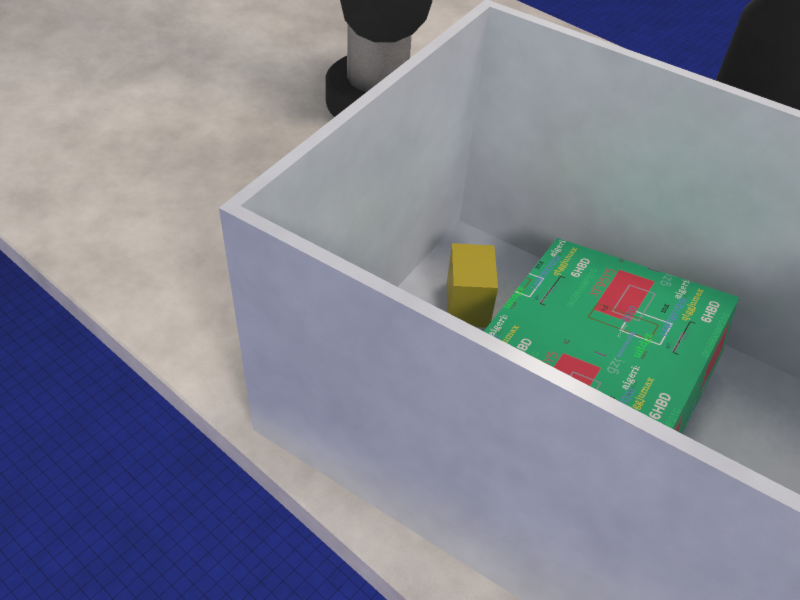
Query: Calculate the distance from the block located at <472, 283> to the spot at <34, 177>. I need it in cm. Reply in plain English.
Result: The distance from the block located at <472, 283> to the spot at <34, 177> is 45.0 centimeters.
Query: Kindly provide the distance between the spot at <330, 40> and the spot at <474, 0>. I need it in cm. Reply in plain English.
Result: The straight-line distance between the spot at <330, 40> and the spot at <474, 0> is 21.9 centimeters.
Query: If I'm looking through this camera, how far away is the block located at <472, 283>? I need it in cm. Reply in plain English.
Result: From the viewpoint of this photo, the block located at <472, 283> is 64.3 centimeters away.
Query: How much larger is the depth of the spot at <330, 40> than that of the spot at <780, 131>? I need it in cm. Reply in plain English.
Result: The extra depth of the spot at <330, 40> over the spot at <780, 131> is 44.0 centimeters.
